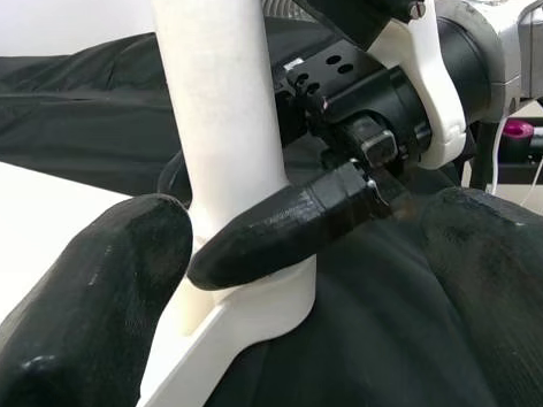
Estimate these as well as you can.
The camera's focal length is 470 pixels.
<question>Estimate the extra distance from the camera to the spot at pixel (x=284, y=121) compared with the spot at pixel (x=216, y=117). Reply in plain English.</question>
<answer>by 3.1 cm</answer>
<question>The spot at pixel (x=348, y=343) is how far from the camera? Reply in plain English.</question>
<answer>It's 21.3 cm away.</answer>
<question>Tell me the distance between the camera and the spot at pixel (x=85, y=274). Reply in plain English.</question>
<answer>Around 6.5 cm.</answer>
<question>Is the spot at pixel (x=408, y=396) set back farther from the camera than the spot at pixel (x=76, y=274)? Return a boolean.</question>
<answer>True</answer>
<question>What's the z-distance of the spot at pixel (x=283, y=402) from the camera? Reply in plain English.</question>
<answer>About 19.6 cm.</answer>
